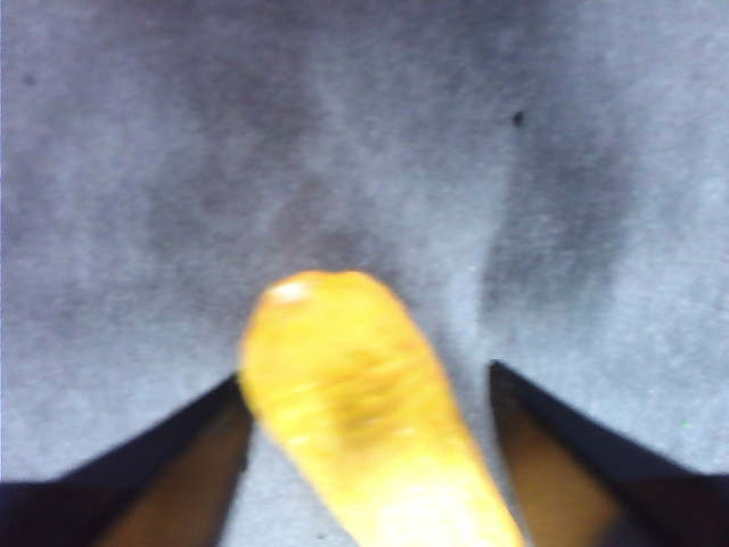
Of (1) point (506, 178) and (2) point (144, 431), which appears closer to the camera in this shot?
(2) point (144, 431)

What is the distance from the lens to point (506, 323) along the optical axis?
15.4 centimetres

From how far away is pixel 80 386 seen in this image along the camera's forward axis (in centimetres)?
13.8

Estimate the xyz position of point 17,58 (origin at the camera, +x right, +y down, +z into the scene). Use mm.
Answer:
(-83, -50, 120)

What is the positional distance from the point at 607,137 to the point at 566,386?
0.075m

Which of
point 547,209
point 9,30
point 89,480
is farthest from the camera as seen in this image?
point 547,209

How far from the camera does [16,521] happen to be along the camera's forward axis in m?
0.069

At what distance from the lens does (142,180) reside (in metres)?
0.130

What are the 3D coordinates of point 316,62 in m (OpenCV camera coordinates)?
(-0.014, -0.053, 0.130)

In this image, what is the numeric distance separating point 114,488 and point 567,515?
0.087 m

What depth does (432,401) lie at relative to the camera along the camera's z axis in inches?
4.94

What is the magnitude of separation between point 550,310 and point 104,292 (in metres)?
0.124

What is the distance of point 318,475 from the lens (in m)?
0.124

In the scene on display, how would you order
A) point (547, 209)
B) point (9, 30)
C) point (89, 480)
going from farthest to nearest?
point (547, 209) → point (9, 30) → point (89, 480)

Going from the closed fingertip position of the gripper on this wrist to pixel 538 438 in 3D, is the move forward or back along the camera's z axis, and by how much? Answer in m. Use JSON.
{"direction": "back", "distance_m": 0.018}

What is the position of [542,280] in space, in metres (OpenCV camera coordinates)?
(0.050, 0.002, 0.153)

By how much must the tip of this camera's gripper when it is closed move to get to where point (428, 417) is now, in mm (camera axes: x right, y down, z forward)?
(13, 8, -8)

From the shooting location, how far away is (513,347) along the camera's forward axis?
6.13 inches

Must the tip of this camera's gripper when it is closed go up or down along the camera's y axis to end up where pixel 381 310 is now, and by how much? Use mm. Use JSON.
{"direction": "up", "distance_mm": 18}

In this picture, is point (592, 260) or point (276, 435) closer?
point (276, 435)

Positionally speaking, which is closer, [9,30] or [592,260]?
[9,30]

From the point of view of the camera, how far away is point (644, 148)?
149 millimetres

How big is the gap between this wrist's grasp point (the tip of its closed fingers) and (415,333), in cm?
1.6

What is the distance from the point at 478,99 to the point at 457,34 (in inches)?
0.67

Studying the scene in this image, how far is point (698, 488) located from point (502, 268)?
0.081 m

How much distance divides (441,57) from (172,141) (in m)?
0.072

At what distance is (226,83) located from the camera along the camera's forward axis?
128 millimetres
